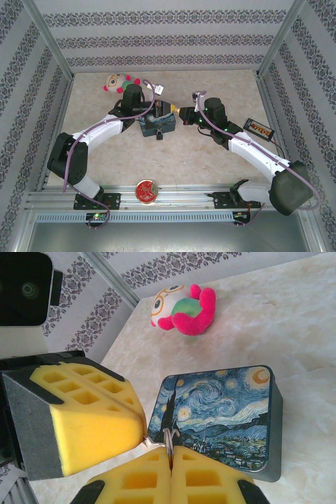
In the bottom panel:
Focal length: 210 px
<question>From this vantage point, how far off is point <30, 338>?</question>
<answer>Looks like 133 mm.</answer>
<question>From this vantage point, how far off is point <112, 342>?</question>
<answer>Looks like 806 mm.</answer>
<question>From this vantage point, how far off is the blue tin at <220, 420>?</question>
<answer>Looks like 254 mm.</answer>
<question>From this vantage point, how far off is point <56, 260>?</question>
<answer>Looks like 635 mm.</answer>
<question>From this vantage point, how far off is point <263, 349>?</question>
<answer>Looks like 359 mm.</answer>
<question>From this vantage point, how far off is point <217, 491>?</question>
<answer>Looks like 59 mm.</answer>
